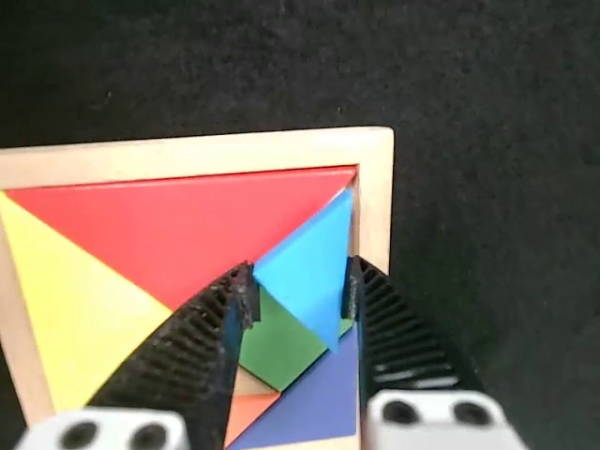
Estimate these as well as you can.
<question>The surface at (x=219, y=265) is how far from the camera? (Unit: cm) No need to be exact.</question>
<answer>It's about 14 cm away.</answer>
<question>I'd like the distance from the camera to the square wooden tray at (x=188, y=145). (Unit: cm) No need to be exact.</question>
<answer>Around 12 cm.</answer>
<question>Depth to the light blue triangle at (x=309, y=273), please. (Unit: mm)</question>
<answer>Roughly 127 mm from the viewpoint.</answer>
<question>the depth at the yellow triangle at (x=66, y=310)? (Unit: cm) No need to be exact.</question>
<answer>Around 14 cm.</answer>
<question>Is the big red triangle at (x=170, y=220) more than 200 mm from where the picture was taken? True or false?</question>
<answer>False</answer>
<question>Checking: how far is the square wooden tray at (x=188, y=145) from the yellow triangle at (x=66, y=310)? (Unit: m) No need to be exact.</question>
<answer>About 0.07 m, straight-line.</answer>
